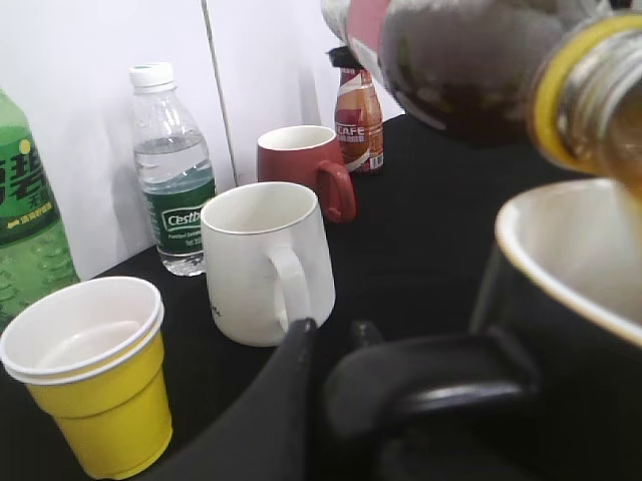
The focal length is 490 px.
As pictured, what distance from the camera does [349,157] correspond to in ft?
1.905

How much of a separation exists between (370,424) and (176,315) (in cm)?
32.3

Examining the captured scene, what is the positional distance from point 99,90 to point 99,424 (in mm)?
282

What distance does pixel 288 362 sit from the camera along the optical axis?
9.5 cm

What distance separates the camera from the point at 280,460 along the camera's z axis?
0.064m

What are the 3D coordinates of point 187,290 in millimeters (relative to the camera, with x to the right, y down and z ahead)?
(-108, 53, 399)

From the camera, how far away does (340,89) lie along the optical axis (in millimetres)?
580

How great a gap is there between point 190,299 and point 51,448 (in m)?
0.140

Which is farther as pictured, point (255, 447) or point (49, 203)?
point (49, 203)

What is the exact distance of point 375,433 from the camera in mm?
71

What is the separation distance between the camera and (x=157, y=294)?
25.1 centimetres

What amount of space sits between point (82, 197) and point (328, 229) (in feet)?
0.704

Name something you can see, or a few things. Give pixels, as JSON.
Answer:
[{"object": "water bottle", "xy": [172, 170]}, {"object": "black handle", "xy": [442, 375]}]

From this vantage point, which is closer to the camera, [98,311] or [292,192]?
[98,311]

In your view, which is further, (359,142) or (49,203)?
(359,142)

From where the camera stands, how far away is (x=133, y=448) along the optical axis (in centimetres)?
24.4

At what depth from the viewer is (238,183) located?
562mm

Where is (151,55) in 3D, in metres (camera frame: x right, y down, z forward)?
(-0.151, -0.151, 0.444)
